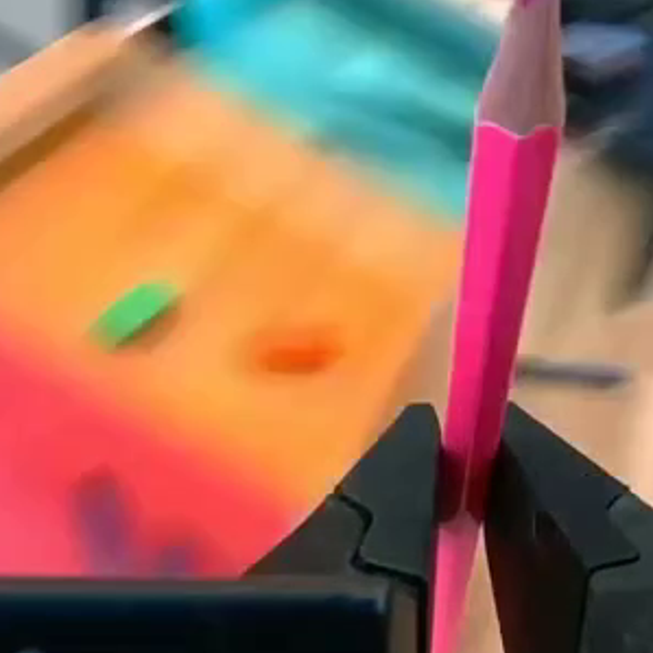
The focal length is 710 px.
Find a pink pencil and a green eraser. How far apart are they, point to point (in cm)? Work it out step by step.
Pink pencil: pixel (479, 394), depth ~ 8.1 cm
Green eraser: pixel (145, 302), depth ~ 37.9 cm
Offset across the image ~ 14.7 cm
Depth offset = 37.9 - 8.1 = 29.8 cm
Total distance = sqrt(offset across the image**2 + depth offset**2) = sqrt(14.7**2 + 29.8**2) = 33.2 cm
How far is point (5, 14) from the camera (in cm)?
173.0
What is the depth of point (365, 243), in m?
0.466
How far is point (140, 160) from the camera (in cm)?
44.3
